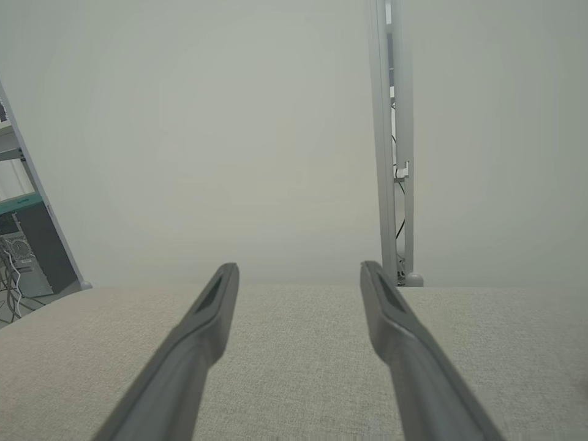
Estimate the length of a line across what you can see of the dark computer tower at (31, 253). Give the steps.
Actual size ≈ 41.0 cm
Opposite edges: (13, 211), (50, 294)
Apparent size = sqrt((50 - 13)^2 + (294 - 211)^2) = 91 px
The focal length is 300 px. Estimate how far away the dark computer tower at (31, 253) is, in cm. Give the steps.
Distance from the camera = focal length * actual size / apparent size = 300 * 41.0 / 91 = 135.2 cm
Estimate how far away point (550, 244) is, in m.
0.60
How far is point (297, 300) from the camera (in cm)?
45.8
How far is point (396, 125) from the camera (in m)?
0.63
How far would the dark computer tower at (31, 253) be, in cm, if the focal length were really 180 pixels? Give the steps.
Distance from the camera = focal length * actual size / apparent size = 180 * 41.0 / 91 = 81.1 cm
